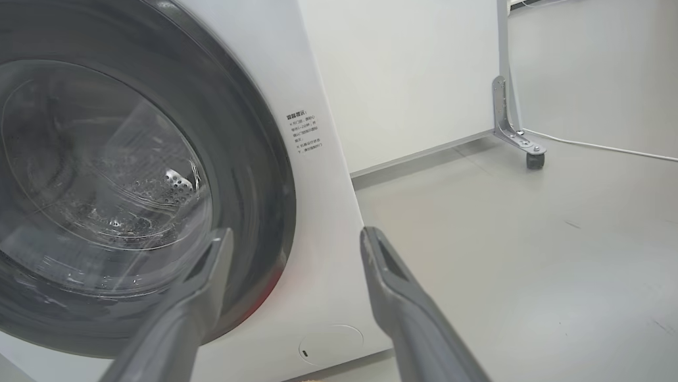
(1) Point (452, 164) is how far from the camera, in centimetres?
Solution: 113.4 centimetres
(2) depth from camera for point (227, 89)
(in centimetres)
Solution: 31.7 centimetres
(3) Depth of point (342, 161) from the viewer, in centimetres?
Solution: 40.8 centimetres
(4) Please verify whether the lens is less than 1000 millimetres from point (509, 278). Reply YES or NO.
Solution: YES
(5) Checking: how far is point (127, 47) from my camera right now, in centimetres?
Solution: 29.3 centimetres
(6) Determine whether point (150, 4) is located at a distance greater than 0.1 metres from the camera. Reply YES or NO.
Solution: YES
